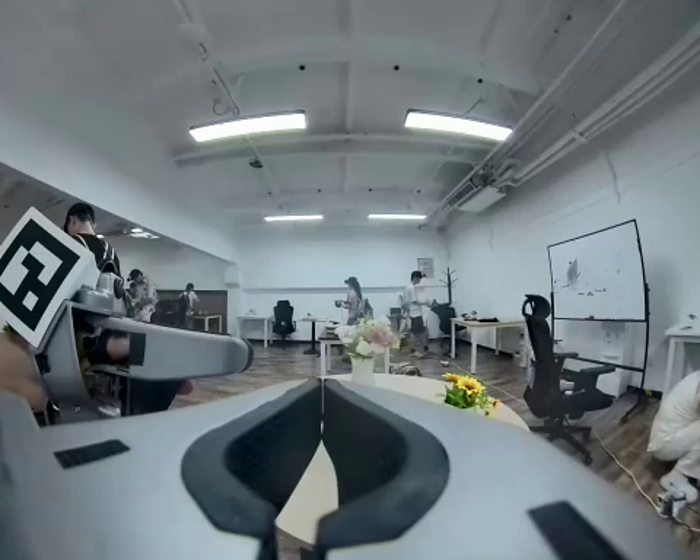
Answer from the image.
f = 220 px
camera range to the point at (395, 121) (meters) = 2.67
camera range to the point at (448, 166) (meters) = 3.56
camera range to the point at (212, 311) (meters) = 4.56
camera range to the point at (465, 271) (meters) = 4.87
